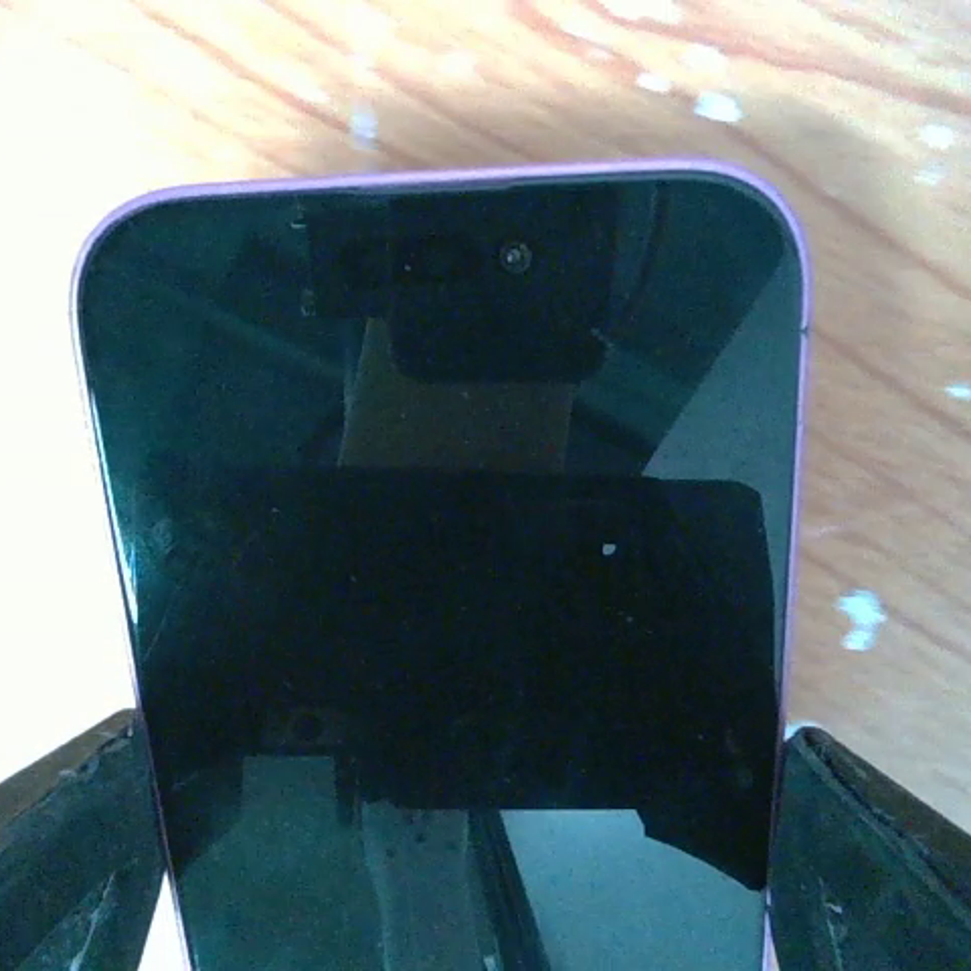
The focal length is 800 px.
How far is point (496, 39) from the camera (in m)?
0.092
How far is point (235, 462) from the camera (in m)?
0.082
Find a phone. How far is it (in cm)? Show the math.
Location: (448, 435)
Endpoints: (118, 566), (791, 566)
Span in pixels = 791 - 118 = 673 px
Actual span ≈ 7.2 cm
Depth = focal length * actual span / span in pixels = 800 * 7.2 / 673 = 8.6 cm
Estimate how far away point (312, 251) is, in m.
0.077
